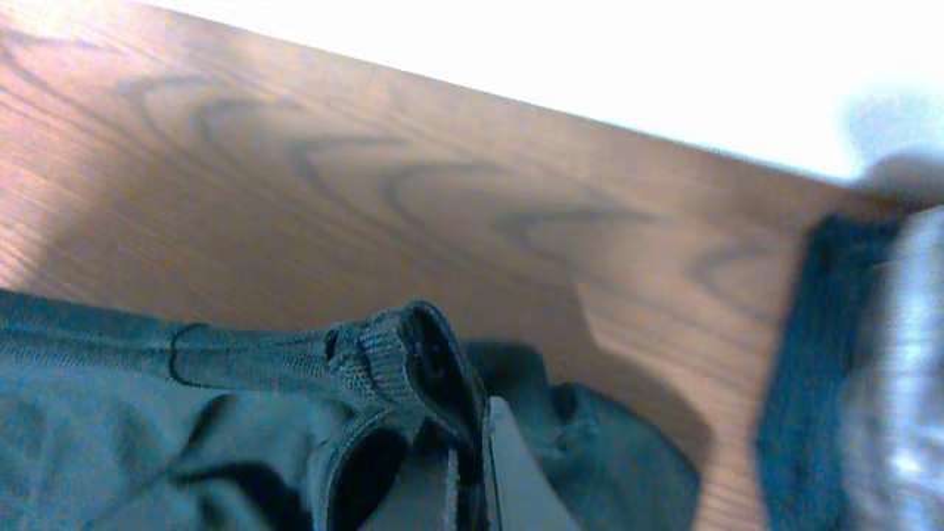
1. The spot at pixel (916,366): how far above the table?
9.2 cm
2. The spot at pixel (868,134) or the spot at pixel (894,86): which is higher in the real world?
The spot at pixel (894,86)
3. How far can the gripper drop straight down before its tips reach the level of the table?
24.1 cm
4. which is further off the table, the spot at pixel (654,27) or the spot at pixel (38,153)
The spot at pixel (654,27)
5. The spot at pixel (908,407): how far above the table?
8.9 cm
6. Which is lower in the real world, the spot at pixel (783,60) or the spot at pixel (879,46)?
The spot at pixel (783,60)
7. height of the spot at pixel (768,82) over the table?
8.2 cm
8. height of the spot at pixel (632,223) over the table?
0.0 cm
